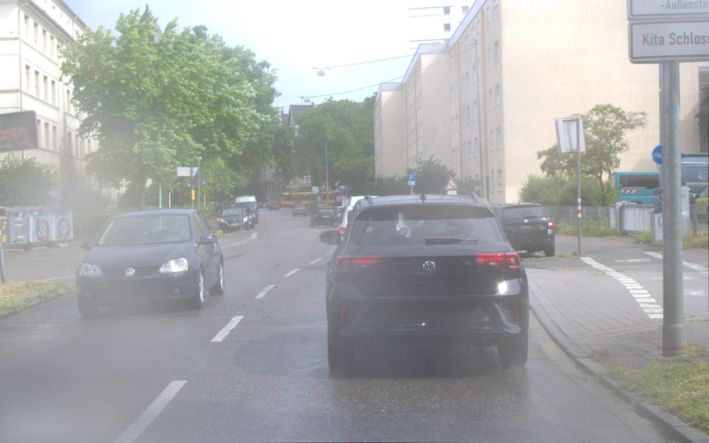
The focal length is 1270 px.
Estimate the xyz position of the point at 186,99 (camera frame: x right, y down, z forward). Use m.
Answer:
(-7.81, -5.51, 59.53)

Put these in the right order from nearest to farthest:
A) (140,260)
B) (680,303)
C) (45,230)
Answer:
(680,303) < (140,260) < (45,230)

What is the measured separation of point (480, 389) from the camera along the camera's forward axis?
1030 centimetres

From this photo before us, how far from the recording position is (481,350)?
34.2 feet

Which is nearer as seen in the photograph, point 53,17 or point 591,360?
point 591,360

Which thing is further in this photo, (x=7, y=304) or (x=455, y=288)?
(x=7, y=304)

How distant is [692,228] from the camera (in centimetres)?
3404

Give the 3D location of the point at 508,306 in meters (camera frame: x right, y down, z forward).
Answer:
(1.29, 0.73, 10.41)

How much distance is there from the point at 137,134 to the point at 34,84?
15.7 m

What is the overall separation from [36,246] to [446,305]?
129ft

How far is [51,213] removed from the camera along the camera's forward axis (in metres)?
48.5

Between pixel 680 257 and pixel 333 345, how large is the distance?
20.2m

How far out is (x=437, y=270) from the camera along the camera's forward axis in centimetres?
1027

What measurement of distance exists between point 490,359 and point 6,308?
33.8ft

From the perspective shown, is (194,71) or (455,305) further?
(194,71)

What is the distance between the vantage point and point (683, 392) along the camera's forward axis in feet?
30.3

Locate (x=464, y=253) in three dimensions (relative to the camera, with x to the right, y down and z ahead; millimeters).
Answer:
(932, 304, 10483)

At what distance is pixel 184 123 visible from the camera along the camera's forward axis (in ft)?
196

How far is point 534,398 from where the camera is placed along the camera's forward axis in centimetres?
1031

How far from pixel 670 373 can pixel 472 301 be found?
5.67ft

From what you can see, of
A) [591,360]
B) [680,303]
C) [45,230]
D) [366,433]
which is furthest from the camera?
[45,230]

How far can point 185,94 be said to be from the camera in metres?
59.5

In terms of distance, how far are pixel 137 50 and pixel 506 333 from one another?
51182 millimetres
